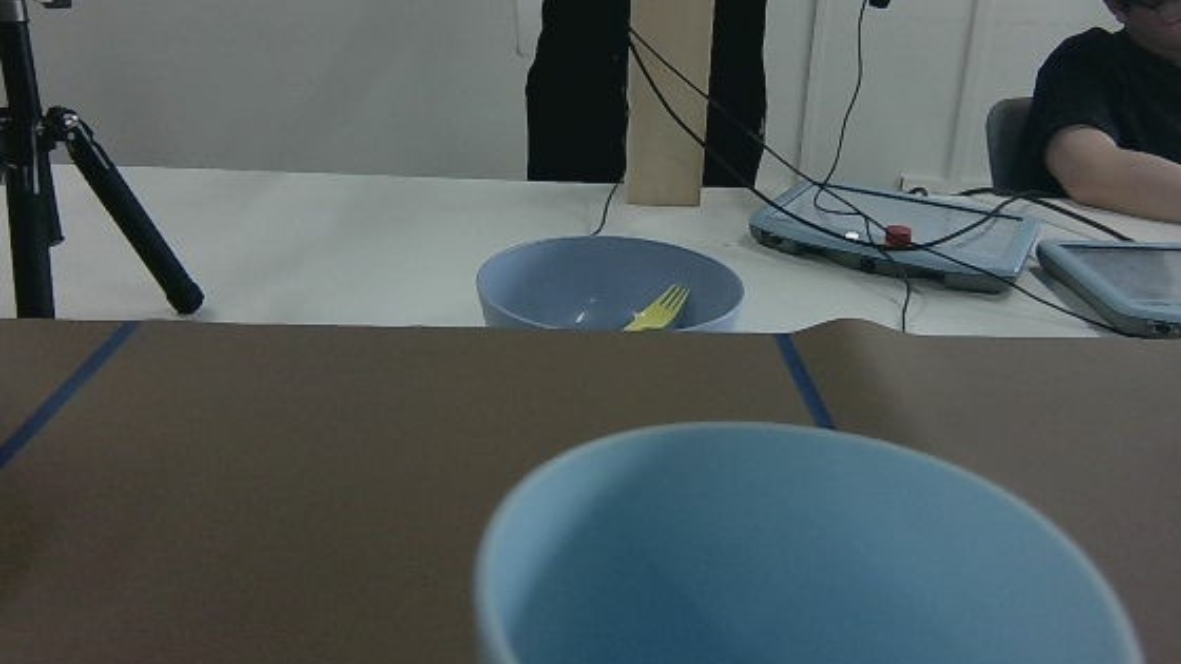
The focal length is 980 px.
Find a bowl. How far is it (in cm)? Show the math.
Pixel: (587, 283)
Edge pixels: (477, 283), (741, 283)
Span in pixels = 741 − 477 = 264 px
Physical span ≈ 19.6 cm
Depth = focal length × physical span / span in pixels = 980 × 19.6 / 264 = 72.8 cm
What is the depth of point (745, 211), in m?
1.211
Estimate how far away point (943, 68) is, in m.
2.574
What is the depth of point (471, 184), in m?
1.239
